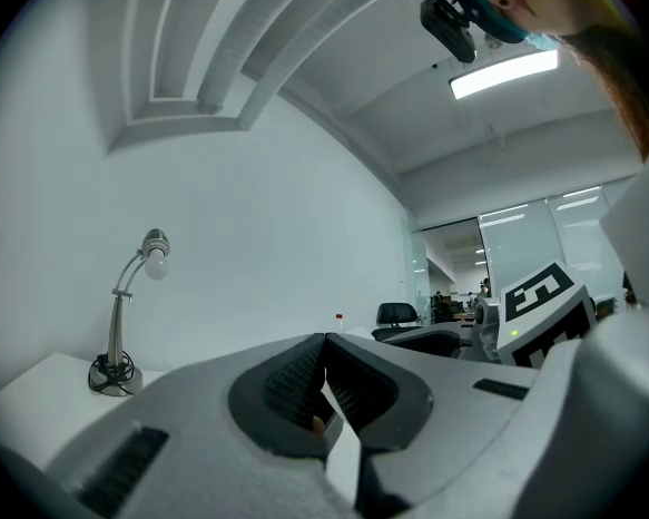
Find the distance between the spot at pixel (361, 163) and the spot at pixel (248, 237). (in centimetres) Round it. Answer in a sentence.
The segment joining the spot at pixel (361, 163) and the spot at pixel (248, 237) has a length of 135 cm.
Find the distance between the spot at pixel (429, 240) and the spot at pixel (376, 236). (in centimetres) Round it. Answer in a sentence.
The segment joining the spot at pixel (429, 240) and the spot at pixel (376, 236) has a length of 286 cm.
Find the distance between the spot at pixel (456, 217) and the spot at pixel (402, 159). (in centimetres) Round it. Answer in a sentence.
The segment joining the spot at pixel (456, 217) and the spot at pixel (402, 159) has a length of 128 cm.
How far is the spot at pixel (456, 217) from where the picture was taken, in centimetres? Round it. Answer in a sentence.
The spot at pixel (456, 217) sits 210 cm from the camera.
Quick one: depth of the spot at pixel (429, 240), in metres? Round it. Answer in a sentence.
The spot at pixel (429, 240) lies at roughly 3.50 m from the camera.
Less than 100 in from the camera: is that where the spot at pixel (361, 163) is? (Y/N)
Y
